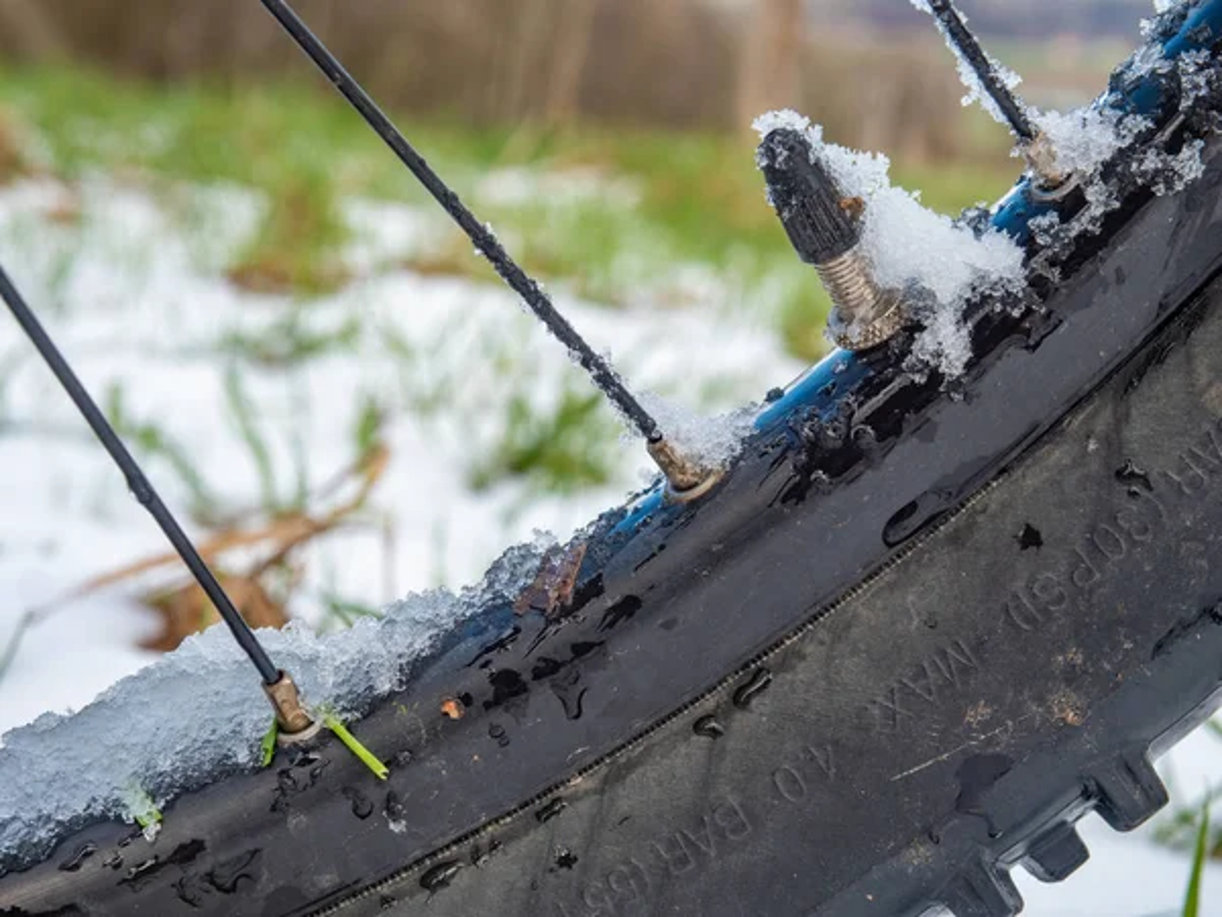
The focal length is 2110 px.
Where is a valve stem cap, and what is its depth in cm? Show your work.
Location: (807, 198)
Edges: (772, 131), (838, 257)
Span in the image = √((838 - 772)² + (257 - 131)²) = 142 px
Real span ≈ 1.6 cm
Depth = focal length × real span / span in the image = 2110 × 1.6 / 142 = 23.8 cm
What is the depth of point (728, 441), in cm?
24.4
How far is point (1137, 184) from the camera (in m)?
0.236
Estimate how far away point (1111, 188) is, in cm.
23.7
